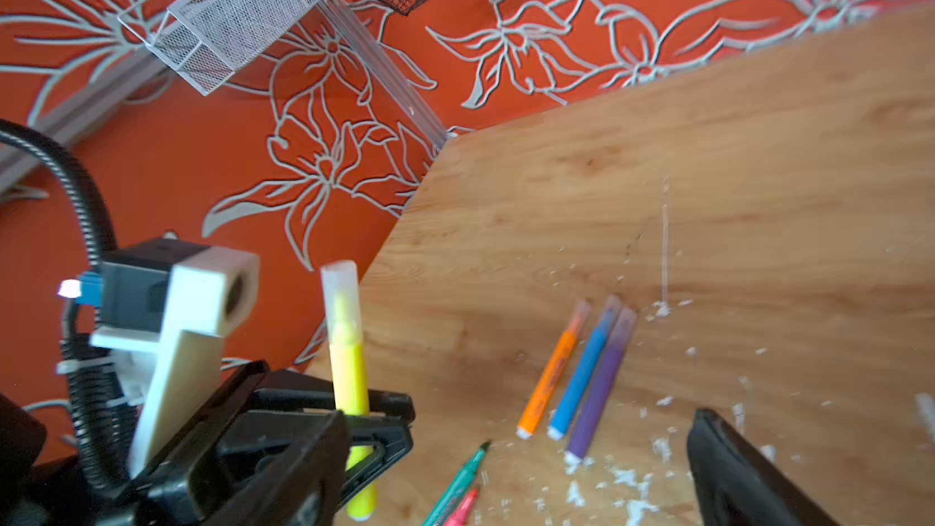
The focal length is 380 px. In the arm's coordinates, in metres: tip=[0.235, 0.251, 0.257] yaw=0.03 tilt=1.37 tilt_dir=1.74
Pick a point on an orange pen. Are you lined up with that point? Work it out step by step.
Orange pen: at (548, 381)
Spot straight below the gripper: below the picture
Error right in the picture ≈ -0.110 m
Error up in the picture ≈ 0.134 m
Picture right, in the arm's axes = (cos(yaw), sin(yaw)) = (cos(0.03), sin(0.03)) = (1.000, 0.030)
Picture up, in the arm's axes = (-sin(yaw), cos(yaw)) = (-0.030, 1.000)
Move = error right × picture right + error up × picture up = -0.110 × (1.000, 0.030) + 0.134 × (-0.030, 1.000) = (-0.114, 0.131) m
Goal = tip + move = (0.235, 0.251) + (-0.114, 0.131) = (0.121, 0.382) m
Distance to move = √((-0.114)² + 0.131²) = 0.174 m
Lined up (within 0.02 m)? 0.174 ≥ 0.02, so no
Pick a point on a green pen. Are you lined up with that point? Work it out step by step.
Green pen: at (466, 473)
Spot straight below the gripper: below the picture
Error right in the picture ≈ -0.203 m
Error up in the picture ≈ 0.078 m
Picture right, in the arm's axes = (cos(yaw), sin(yaw)) = (cos(0.03), sin(0.03)) = (1.000, 0.030)
Picture up, in the arm's axes = (-sin(yaw), cos(yaw)) = (-0.030, 1.000)
Move = error right × picture right + error up × picture up = -0.203 × (1.000, 0.030) + 0.078 × (-0.030, 1.000) = (-0.205, 0.072) m
Goal = tip + move = (0.235, 0.251) + (-0.205, 0.072) = (0.030, 0.323) m
Distance to move = √((-0.205)² + 0.072²) = 0.217 m
Lined up (within 0.02 m)? 0.217 ≥ 0.02, so no
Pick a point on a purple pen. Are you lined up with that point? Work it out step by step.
Purple pen: at (607, 367)
Spot straight below the gripper: below the picture
Error right in the picture ≈ -0.051 m
Error up in the picture ≈ 0.132 m
Picture right, in the arm's axes = (cos(yaw), sin(yaw)) = (cos(0.03), sin(0.03)) = (1.000, 0.030)
Picture up, in the arm's axes = (-sin(yaw), cos(yaw)) = (-0.030, 1.000)
Move = error right × picture right + error up × picture up = -0.051 × (1.000, 0.030) + 0.132 × (-0.030, 1.000) = (-0.055, 0.130) m
Goal = tip + move = (0.235, 0.251) + (-0.055, 0.130) = (0.180, 0.381) m
Distance to move = √((-0.055)² + 0.130²) = 0.141 m
Lined up (within 0.02 m)? 0.141 ≥ 0.02, so no
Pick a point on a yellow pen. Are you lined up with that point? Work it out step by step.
Yellow pen: at (339, 273)
Spot straight below the gripper: below the picture
Error right in the picture ≈ -0.091 m
Error up in the picture ≈ 0.081 m
Picture right, in the arm's axes = (cos(yaw), sin(yaw)) = (cos(0.03), sin(0.03)) = (1.000, 0.030)
Picture up, in the arm's axes = (-sin(yaw), cos(yaw)) = (-0.030, 1.000)
Move = error right × picture right + error up × picture up = -0.091 × (1.000, 0.030) + 0.081 × (-0.030, 1.000) = (-0.093, 0.078) m
Goal = tip + move = (0.235, 0.251) + (-0.093, 0.078) = (0.142, 0.329) m
Distance to move = √((-0.093)² + 0.078²) = 0.121 m
Lined up (within 0.02 m)? 0.121 ≥ 0.02, so no
